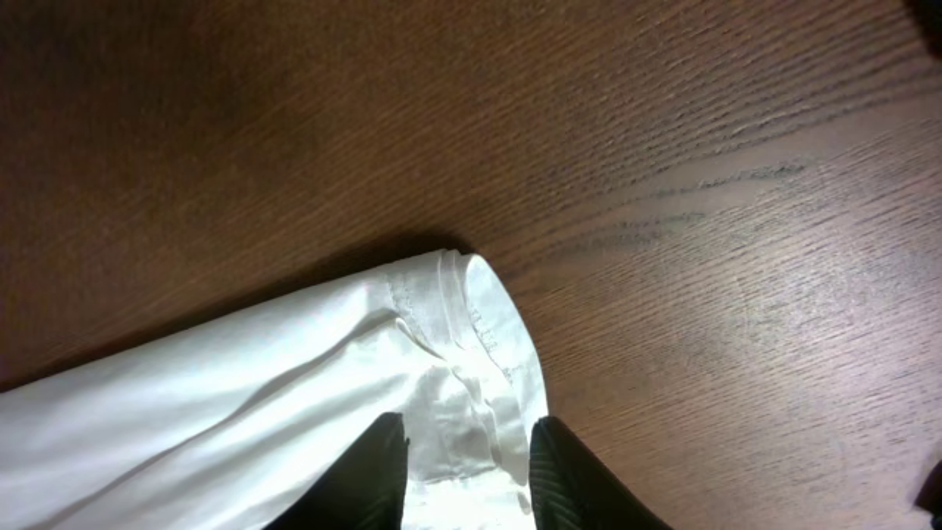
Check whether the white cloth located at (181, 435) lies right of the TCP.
nope

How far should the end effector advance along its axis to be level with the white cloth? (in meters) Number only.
0.094

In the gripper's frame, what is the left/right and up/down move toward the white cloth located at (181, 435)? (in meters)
left by 0.133, down by 0.092

